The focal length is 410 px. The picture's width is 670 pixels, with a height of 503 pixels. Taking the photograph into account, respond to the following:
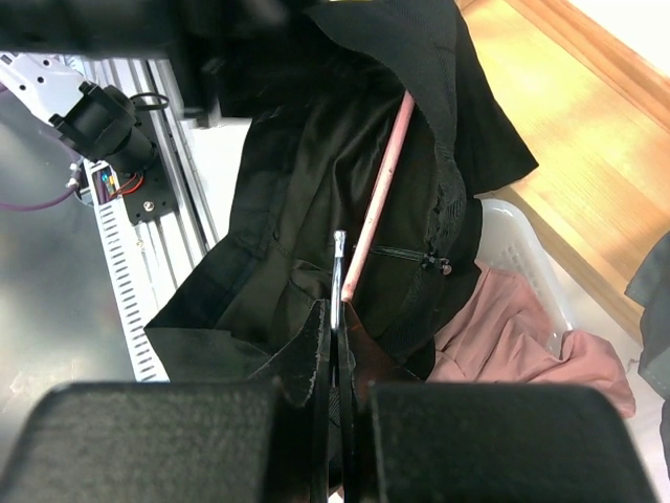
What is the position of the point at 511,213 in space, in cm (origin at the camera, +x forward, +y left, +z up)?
(40.7, -17.1, 4.3)

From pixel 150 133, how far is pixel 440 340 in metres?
0.500

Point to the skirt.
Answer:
(305, 210)

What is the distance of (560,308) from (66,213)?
2.129 feet

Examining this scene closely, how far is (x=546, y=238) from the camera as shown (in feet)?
1.554

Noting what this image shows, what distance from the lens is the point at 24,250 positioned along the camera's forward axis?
583 millimetres

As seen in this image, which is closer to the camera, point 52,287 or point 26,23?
point 26,23

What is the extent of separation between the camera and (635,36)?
556 millimetres

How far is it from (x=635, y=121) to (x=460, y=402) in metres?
0.639

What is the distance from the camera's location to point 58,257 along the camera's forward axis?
0.574 meters

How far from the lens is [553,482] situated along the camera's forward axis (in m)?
0.029

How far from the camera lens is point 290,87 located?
21.4 cm

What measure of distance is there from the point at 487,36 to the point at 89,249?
2.095 feet

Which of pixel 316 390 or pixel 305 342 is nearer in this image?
pixel 316 390

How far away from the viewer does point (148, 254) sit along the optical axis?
1.832 ft

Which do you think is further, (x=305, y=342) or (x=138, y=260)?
(x=138, y=260)

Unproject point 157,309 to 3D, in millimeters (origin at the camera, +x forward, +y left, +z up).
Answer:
(534, 238, -70)

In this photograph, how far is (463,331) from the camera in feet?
1.300
